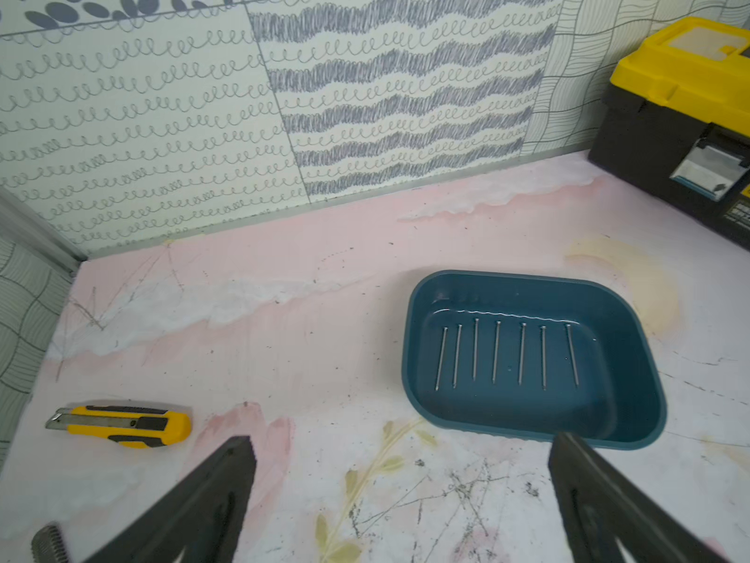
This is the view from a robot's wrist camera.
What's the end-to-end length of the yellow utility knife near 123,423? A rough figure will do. It comes to about 16 centimeters.
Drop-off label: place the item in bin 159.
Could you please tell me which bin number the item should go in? The item should go in bin 159.
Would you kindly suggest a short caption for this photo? Gripper's view of a tabletop workspace
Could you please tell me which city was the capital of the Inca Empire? Cusco
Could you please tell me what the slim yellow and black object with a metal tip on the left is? It is a utility knife with a retractable-style blade.
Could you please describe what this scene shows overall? A pinkish, worn-looking surface with faded leaf patterns holds a dark teal tray containing several thin metal pieces that look like nails, and a yellow and black utility knife lies to the left. A black case with a yellow lid sits in the upper right corner, in front of a panel with hand-drawn-style patterns. Two dark gripper fingers reach in from the bottom of the view.
